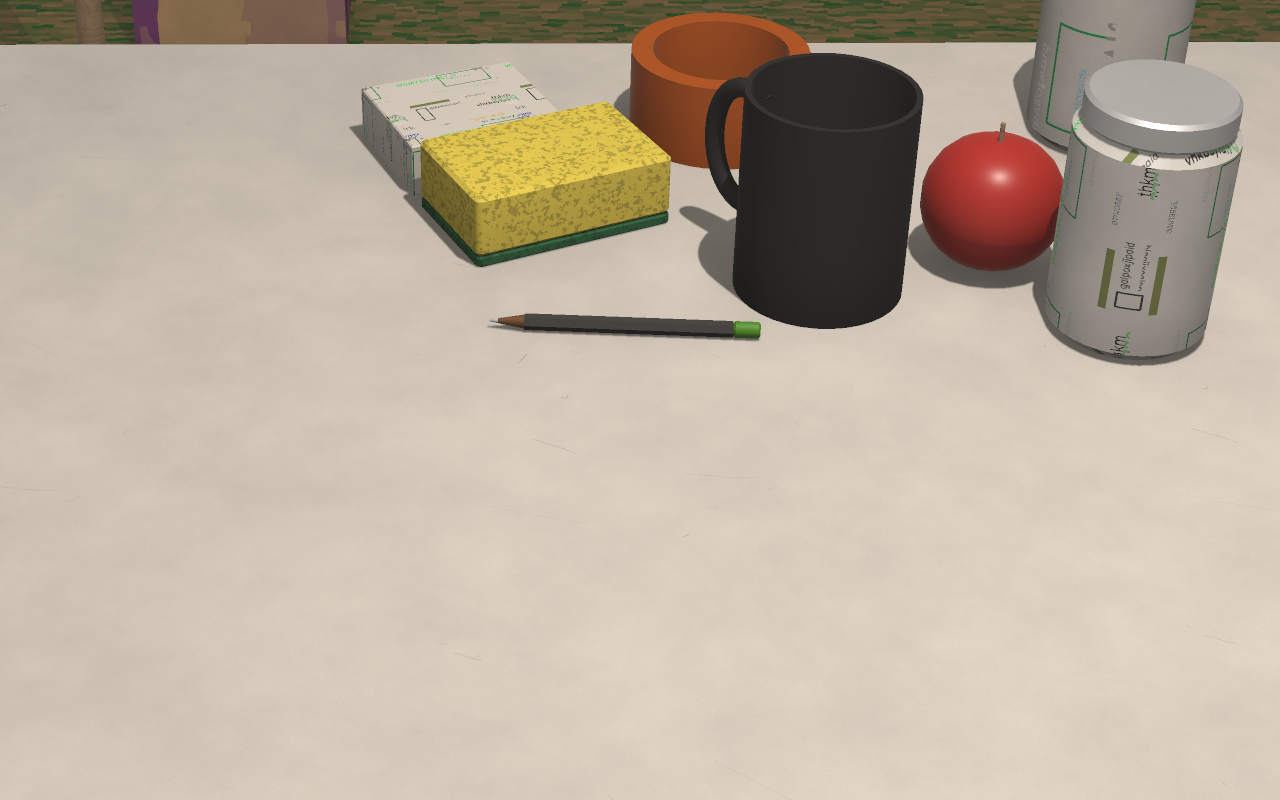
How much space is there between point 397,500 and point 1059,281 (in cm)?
34.1

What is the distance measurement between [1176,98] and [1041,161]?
0.319ft

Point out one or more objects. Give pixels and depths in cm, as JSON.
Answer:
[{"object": "mug", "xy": [819, 186], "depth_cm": 105.2}, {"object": "jar", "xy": [1144, 208], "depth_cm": 102.9}]

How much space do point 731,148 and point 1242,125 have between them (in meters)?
0.306

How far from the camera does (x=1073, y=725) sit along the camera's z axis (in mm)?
862

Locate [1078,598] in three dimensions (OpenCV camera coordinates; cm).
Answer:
(18.1, 8.2, 92.7)

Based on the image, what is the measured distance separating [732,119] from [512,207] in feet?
0.507

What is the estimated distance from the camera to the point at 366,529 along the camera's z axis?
95.0cm

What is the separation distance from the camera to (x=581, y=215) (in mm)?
1146

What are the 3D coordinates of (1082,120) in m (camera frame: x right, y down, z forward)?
(0.206, -0.130, 1.046)

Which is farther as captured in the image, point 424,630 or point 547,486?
point 547,486

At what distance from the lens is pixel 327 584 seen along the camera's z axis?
91.9 cm

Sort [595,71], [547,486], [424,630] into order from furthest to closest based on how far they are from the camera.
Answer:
[595,71] → [547,486] → [424,630]

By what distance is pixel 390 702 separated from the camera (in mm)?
860

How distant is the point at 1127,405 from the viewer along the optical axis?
104.7 centimetres

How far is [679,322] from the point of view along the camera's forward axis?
1.081m

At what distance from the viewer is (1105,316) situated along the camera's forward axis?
106.5 centimetres

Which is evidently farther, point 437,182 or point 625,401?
point 437,182
